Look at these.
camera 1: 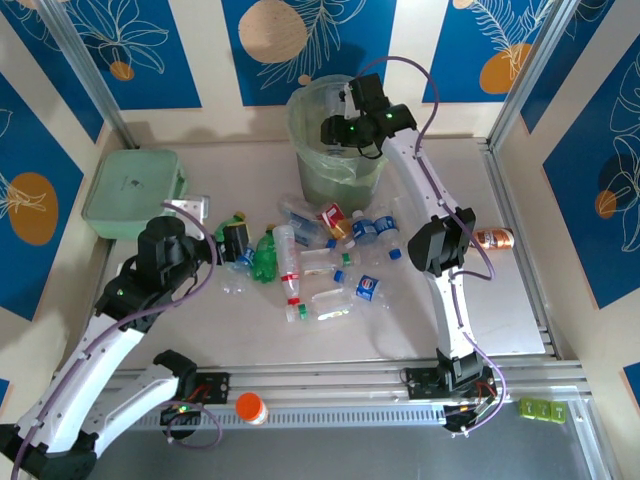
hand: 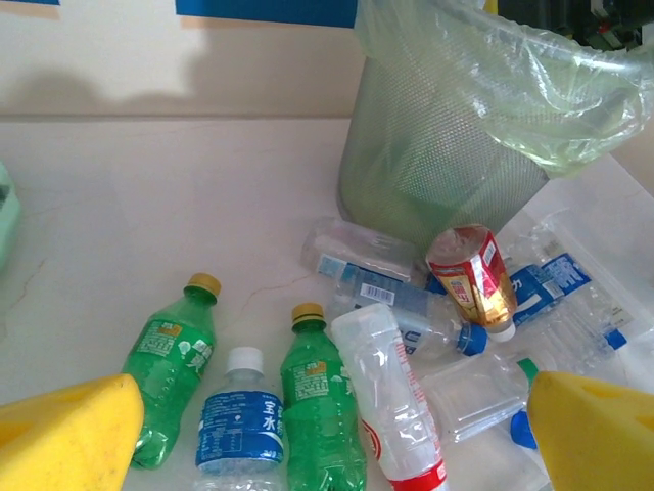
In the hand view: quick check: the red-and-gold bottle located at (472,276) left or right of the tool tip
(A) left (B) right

B

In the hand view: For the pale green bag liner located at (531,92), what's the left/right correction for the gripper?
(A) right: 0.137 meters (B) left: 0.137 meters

A

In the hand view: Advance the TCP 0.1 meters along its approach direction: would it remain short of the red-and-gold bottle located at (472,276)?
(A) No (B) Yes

B

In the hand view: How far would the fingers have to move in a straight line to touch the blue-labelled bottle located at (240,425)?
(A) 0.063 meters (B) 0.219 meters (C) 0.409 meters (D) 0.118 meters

B

